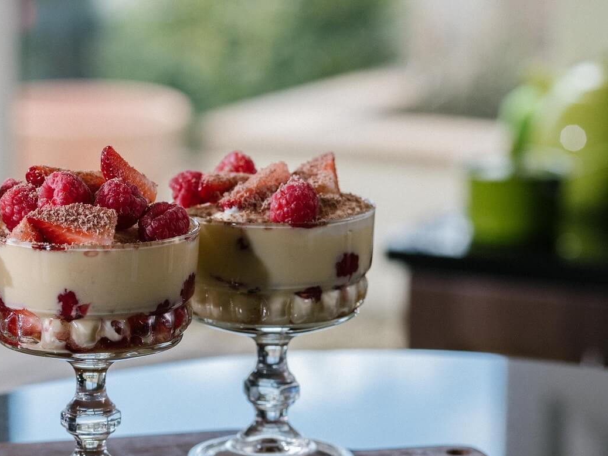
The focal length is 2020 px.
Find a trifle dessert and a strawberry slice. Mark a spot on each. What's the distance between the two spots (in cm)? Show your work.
Trifle dessert: at (89, 311), depth: about 85.6 cm
Strawberry slice: at (72, 224), depth: about 84.1 cm
Gap in the image plane: about 3.7 cm
Depth gap = 85.6 - 84.1 = 1.5 cm
Straight-line distance = sqrt(gap in the image plane^2 + depth gap^2) = sqrt(3.7^2 + 1.5^2) = 4.0 cm
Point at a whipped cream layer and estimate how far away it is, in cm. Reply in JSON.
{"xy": [89, 274], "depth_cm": 84.8}
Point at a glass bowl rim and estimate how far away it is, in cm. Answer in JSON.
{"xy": [113, 247], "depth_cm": 84.5}
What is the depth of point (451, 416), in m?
1.059
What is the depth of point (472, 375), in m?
1.138
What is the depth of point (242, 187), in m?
0.929
